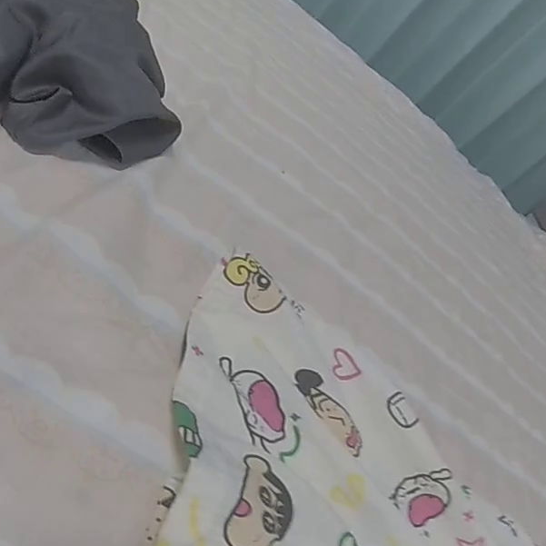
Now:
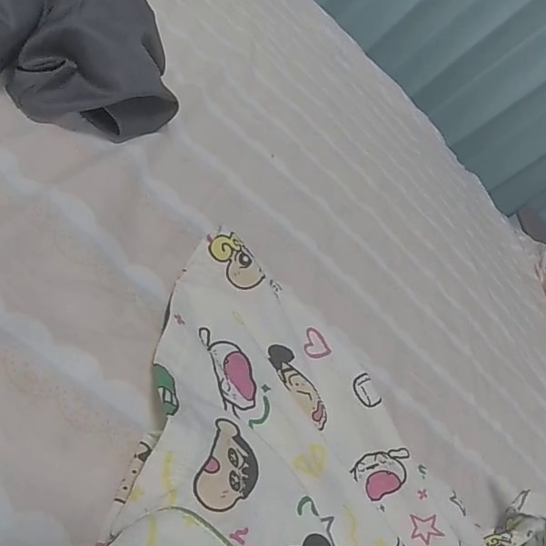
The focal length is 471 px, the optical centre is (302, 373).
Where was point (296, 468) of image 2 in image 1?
[333, 501]
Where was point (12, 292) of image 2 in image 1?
[16, 334]
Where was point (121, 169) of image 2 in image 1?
[126, 196]
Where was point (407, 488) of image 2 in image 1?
[451, 511]
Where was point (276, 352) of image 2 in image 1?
[304, 378]
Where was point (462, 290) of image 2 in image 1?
[488, 295]
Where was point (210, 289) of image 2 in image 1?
[228, 315]
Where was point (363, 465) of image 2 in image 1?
[404, 490]
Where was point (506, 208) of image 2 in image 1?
[521, 208]
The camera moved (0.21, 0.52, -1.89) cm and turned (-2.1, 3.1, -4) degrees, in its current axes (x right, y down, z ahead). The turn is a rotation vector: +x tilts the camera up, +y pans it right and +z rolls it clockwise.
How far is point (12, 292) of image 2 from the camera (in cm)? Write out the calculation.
Same point in image 1: (16, 334)
Lens distortion: too large to triangulate
Depth ≈ 20.4 cm
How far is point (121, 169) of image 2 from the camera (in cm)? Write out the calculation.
Same point in image 1: (126, 196)
Lens distortion: too large to triangulate
Depth ≈ 28.4 cm
